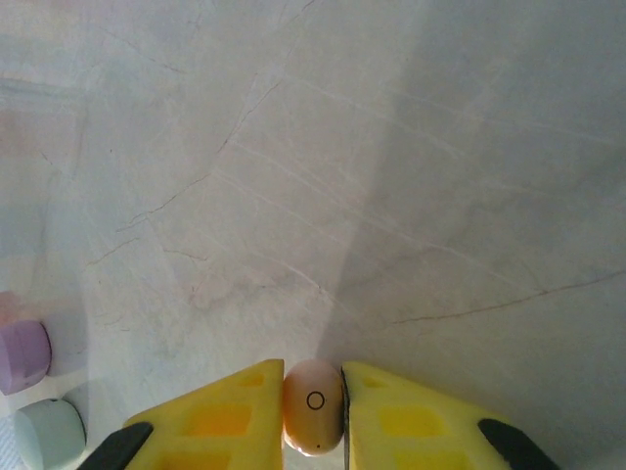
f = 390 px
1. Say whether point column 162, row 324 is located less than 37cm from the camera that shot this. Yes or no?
Yes.
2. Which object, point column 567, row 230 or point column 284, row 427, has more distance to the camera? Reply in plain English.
Point column 284, row 427, I'd say.
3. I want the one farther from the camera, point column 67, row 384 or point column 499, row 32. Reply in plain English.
Point column 67, row 384, it's more distant.
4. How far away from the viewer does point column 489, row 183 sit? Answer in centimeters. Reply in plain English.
It's about 6.9cm away.
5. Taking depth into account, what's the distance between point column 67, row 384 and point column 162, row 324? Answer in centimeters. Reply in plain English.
That's roughly 15.0cm.
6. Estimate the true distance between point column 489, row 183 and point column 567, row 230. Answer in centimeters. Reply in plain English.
Straight line: 1.5cm.
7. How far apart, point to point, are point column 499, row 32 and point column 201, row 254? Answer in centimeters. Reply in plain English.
They're about 10.3cm apart.
